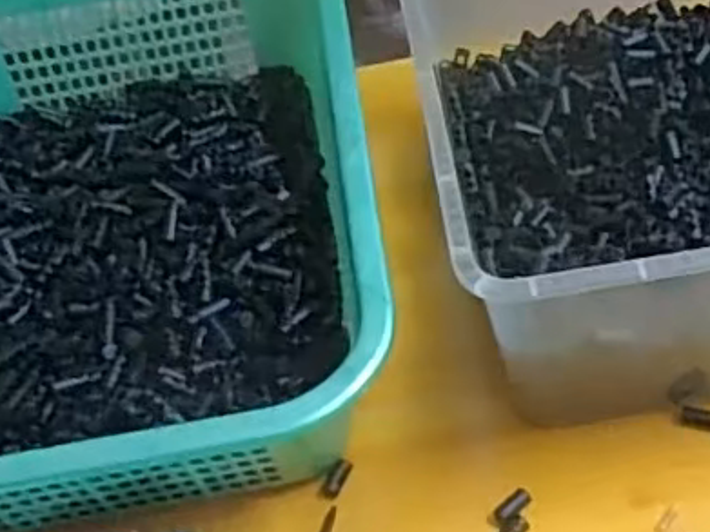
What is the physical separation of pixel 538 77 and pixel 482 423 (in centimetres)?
21.9

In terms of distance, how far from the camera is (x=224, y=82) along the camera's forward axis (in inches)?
28.46

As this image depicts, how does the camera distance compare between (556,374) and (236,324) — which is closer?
(556,374)

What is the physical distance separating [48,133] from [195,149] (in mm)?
125

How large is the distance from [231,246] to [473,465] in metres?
0.176

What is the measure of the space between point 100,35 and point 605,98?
35.4 centimetres

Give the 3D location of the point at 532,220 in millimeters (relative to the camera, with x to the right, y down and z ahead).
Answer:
(97, -25, 546)

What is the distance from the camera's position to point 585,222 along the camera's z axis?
1.759 ft

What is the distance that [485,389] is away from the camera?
530 mm

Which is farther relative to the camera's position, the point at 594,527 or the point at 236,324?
the point at 236,324

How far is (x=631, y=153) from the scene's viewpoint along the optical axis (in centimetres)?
57.1

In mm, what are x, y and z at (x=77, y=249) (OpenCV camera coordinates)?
(-152, -9, 582)

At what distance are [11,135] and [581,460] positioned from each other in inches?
17.54

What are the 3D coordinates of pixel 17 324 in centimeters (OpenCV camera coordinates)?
(-17.3, 3.0, 54.8)

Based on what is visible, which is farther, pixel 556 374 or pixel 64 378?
pixel 64 378

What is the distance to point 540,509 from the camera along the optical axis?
490mm

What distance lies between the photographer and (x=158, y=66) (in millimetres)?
734

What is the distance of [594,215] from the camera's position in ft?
1.765

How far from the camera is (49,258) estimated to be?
0.584 m

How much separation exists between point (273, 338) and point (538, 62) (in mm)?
240

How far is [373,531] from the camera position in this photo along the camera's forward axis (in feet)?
1.636
